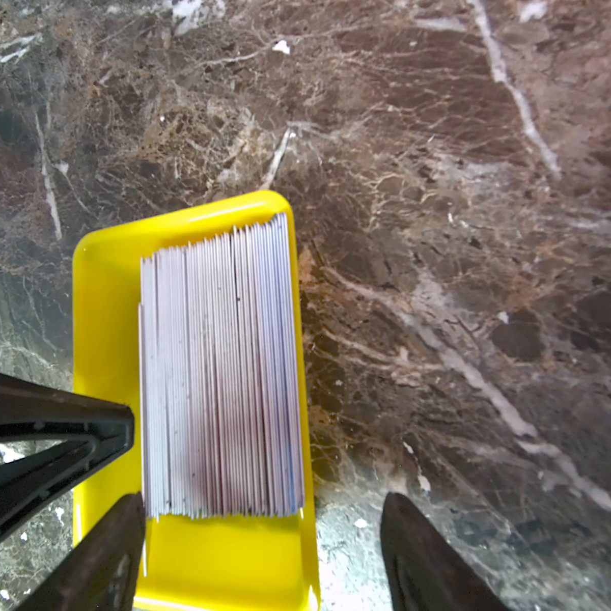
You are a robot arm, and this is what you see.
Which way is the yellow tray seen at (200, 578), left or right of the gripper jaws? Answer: Easy: left.
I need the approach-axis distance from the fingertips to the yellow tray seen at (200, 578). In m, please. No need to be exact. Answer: The yellow tray seen at (200, 578) is 0.01 m ahead.
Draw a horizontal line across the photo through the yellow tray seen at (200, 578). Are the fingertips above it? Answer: Yes.
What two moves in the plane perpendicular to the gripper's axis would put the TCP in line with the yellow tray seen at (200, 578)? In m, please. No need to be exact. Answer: Aligning the claw with the yellow tray seen at (200, 578) in gripper coordinates takes 0.02 m left and 0.05 m down.
